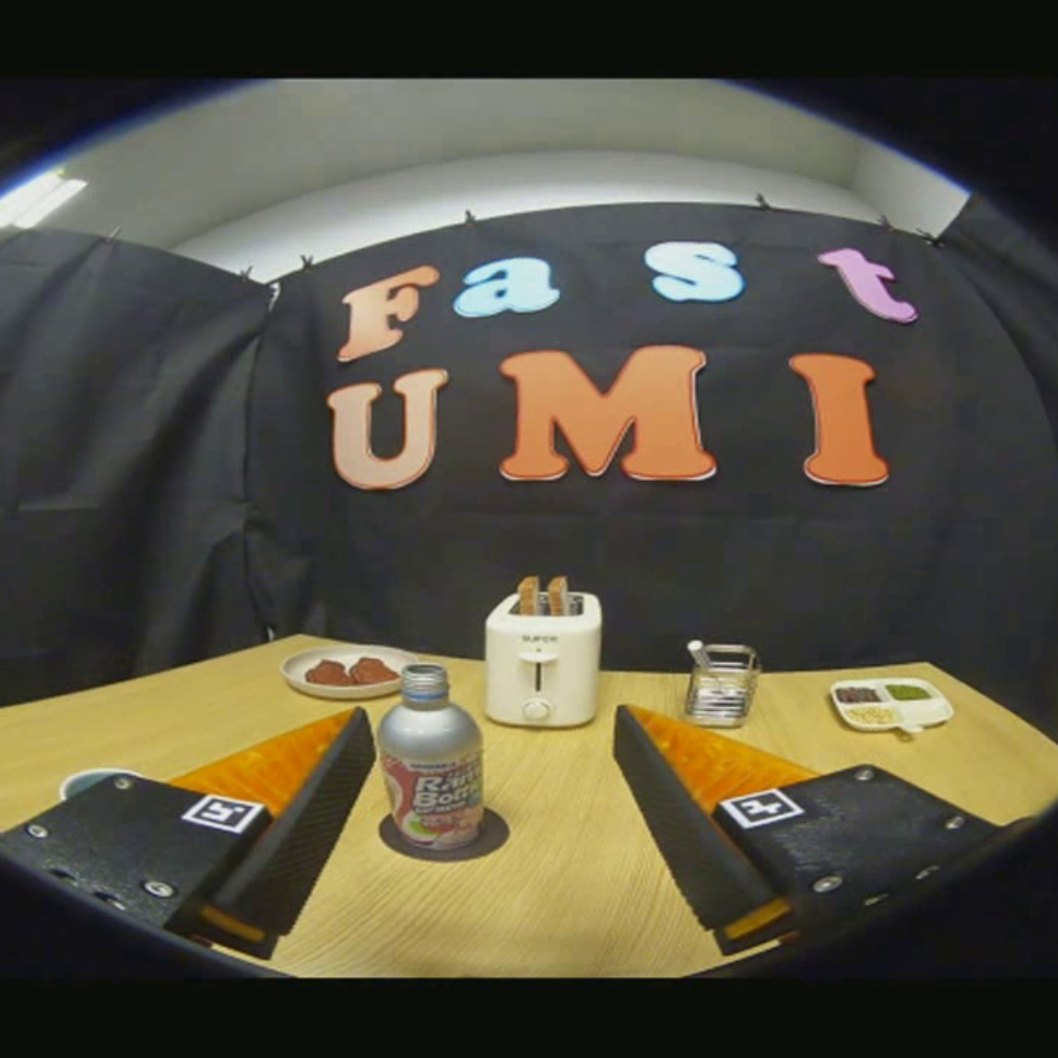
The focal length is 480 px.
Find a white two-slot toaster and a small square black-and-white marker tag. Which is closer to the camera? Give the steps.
White two-slot toaster: pixel (541, 644), depth ≈ 48.2 cm
Small square black-and-white marker tag: pixel (756, 810), depth ≈ 6.5 cm
Compare the depths: 6.5 < 48.2
Closer: small square black-and-white marker tag
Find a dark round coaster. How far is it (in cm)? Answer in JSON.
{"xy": [495, 832], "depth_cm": 31.3}
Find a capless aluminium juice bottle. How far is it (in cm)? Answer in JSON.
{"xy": [429, 739], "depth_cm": 25.4}
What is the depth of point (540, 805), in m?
0.351
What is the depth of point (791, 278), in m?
0.590
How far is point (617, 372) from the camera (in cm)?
73.5
